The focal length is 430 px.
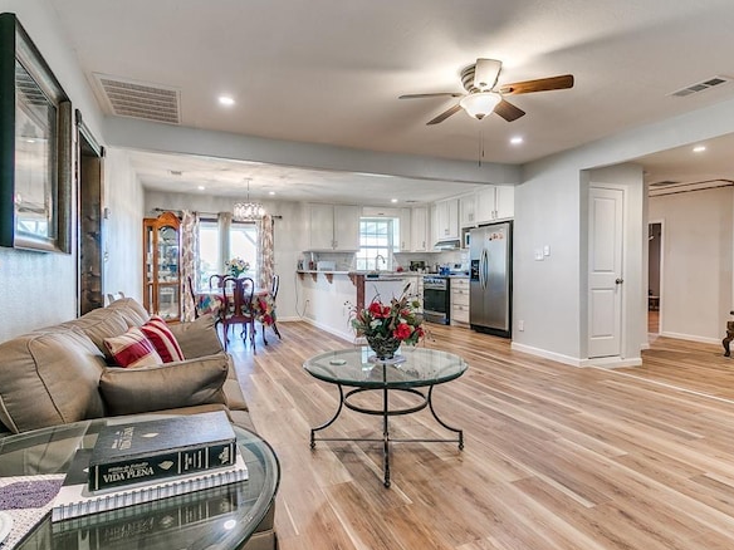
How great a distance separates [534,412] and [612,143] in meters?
2.77

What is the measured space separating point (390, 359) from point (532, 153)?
344cm

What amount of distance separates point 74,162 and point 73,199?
24 centimetres

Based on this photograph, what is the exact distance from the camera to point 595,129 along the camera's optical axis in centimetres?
400

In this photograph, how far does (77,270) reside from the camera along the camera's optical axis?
8.43 feet

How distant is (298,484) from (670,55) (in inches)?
129

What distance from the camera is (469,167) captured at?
5.21 m

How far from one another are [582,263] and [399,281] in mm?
2521

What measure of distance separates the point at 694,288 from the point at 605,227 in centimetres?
274

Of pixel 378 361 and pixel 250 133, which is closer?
pixel 378 361

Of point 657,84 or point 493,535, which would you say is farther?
point 657,84

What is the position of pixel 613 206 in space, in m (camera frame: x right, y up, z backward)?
(2.77, 0.77, -4.77)

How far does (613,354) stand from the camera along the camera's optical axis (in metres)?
4.78

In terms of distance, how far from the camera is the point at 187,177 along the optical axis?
20.4 ft

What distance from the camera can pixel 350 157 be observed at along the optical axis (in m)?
4.58

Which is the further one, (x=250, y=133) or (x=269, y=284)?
(x=269, y=284)

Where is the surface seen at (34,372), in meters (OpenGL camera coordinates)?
(-0.93, -0.27, -1.22)

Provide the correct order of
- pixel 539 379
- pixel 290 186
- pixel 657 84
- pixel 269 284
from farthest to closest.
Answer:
pixel 269 284, pixel 290 186, pixel 539 379, pixel 657 84

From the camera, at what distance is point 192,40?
8.03ft

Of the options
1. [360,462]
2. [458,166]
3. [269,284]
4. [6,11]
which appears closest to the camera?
[6,11]

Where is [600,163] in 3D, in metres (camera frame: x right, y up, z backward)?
(2.37, 1.13, -4.33)

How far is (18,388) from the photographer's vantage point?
119 cm

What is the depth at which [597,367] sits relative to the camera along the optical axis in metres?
4.62
